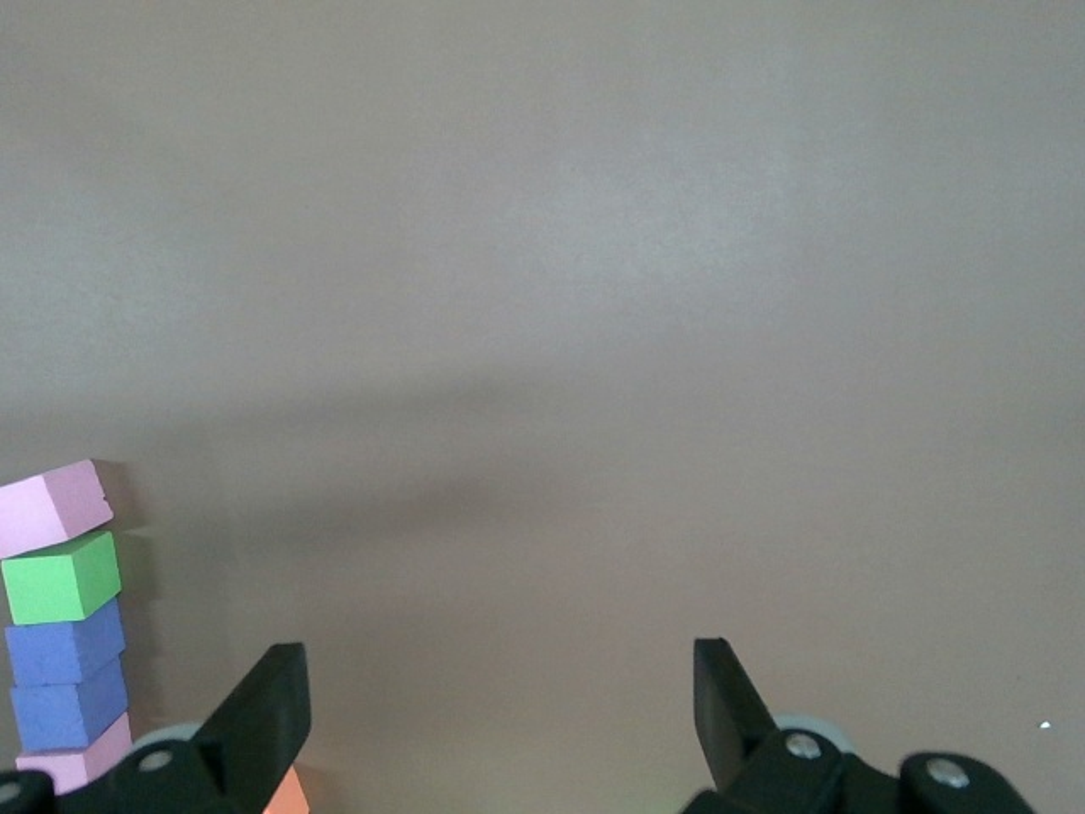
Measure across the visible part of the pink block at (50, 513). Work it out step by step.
True size ≈ 6.0 cm
Edges: (38, 476), (60, 544)
Apparent size = sqrt((60 - 38)^2 + (544 - 476)^2) = 71 px
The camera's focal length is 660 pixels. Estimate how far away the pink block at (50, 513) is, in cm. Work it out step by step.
Depth = focal length * true size / apparent size = 660 * 6.0 / 71 = 55.8 cm
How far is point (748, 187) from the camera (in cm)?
56.4
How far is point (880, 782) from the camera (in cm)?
10.2
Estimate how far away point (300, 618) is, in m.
0.632
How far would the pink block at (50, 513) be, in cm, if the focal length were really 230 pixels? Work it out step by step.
Depth = focal length * true size / apparent size = 230 * 6.0 / 71 = 19.4 cm
